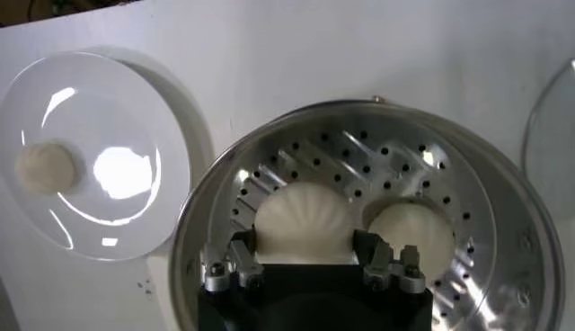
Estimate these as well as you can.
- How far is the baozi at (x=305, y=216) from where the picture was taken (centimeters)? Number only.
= 21.6
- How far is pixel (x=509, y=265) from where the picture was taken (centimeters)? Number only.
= 25.6
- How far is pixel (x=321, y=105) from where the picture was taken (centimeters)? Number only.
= 20.4
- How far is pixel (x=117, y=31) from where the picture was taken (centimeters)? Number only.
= 41.4
